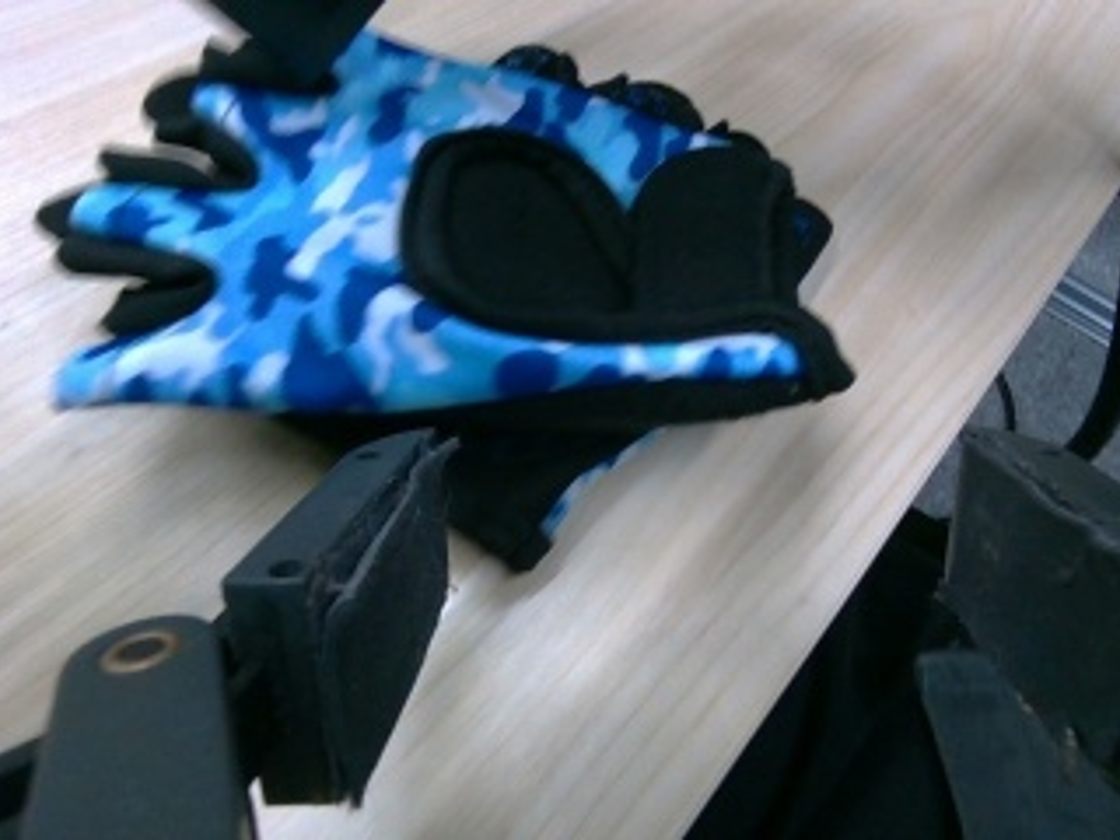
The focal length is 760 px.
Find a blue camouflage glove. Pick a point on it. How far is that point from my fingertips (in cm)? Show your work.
Where the fingertips would meet: pixel (705, 470), depth ≈ 11.4 cm
Blue camouflage glove: pixel (432, 243), depth ≈ 11.3 cm
Forward = object depth − fingertip depth = 11.3 − 11.4 = -0.1 cm
Right of the fingertips ≈ -4.1 cm
Down from the fingertips ≈ -3.4 cm
Straight-line distance = √(forward² + right² + down²) = √((-0.1)² + (-4.1)² + (-3.4)²) = 5.3 cm
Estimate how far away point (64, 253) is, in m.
0.113
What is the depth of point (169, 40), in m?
0.178
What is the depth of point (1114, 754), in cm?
6.9
